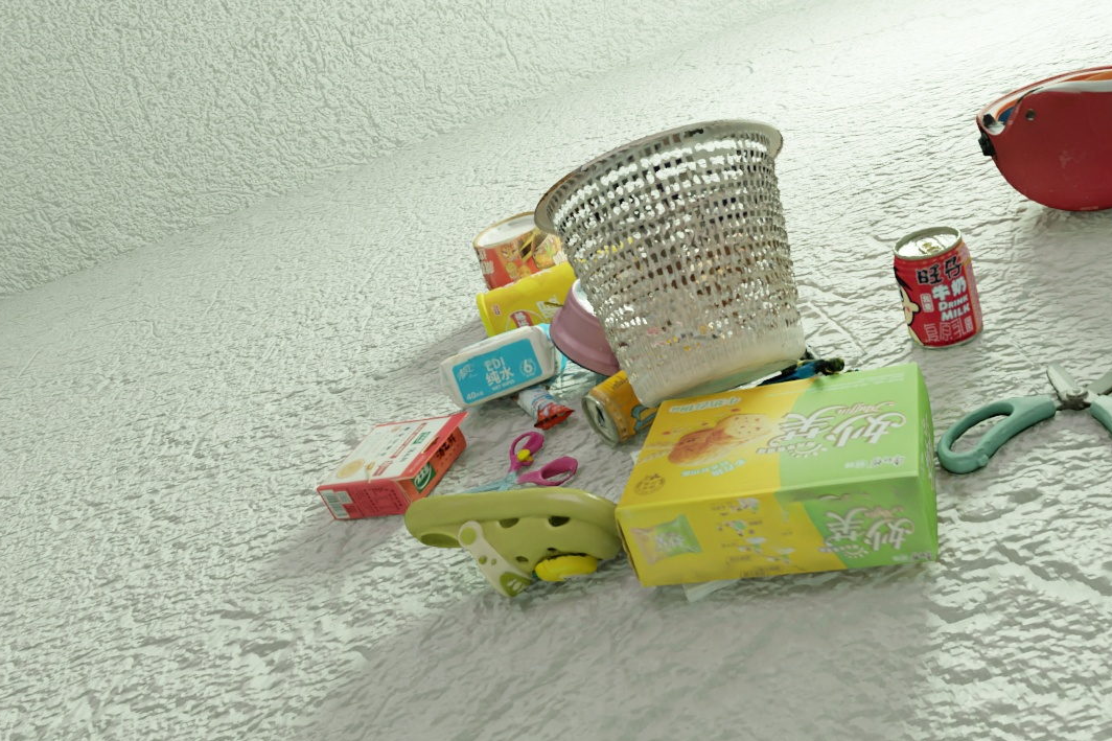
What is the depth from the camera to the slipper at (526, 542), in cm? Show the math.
Edge pixels: (405, 524), (616, 506)
True span across the line of sight ~ 16.5 cm
Span in the image = sqrt((616 - 405)**2 + (524 - 506)**2) = 212 px
Focal length ~ 960 px
Distance from the camera = focal length * true span / span in the image = 960 * 16.5 / 212 = 74.7 cm
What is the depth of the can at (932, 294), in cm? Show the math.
Edge pixels: (925, 228), (952, 345)
True span across the line of sight ~ 10.7 cm
Span in the image = sqrt((952 - 925)**2 + (345 - 228)**2) = 120 px
Distance from the camera = focal length * true span / span in the image = 960 * 10.7 / 120 = 85.6 cm
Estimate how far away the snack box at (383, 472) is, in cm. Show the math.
Edge pixels: (454, 413), (351, 519)
True span across the line of sight ~ 14.9 cm
Span in the image = sqrt((454 - 351)**2 + (519 - 413)**2) = 148 px
Distance from the camera = focal length * true span / span in the image = 960 * 14.9 / 148 = 96.6 cm
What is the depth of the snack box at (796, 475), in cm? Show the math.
Edge pixels: (620, 497), (935, 467)
True span across the line of sight ~ 22.8 cm
Span in the image = sqrt((935 - 620)**2 + (497 - 467)**2) = 316 px
Distance from the camera = focal length * true span / span in the image = 960 * 22.8 / 316 = 69.3 cm
